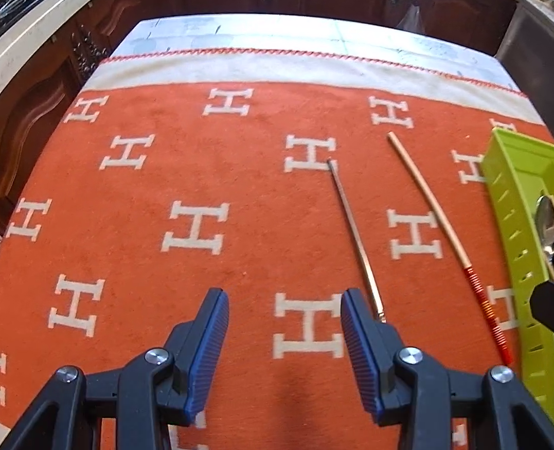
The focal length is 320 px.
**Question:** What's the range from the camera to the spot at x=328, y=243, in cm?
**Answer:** 23 centimeters

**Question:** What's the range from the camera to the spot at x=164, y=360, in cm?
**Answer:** 8 centimeters

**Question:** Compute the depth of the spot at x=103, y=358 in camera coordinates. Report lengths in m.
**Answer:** 0.18 meters

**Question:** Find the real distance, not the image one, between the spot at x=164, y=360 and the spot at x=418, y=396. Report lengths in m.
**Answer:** 0.07 meters

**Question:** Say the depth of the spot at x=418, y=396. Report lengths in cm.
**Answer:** 6 centimeters

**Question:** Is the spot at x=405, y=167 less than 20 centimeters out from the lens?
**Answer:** no

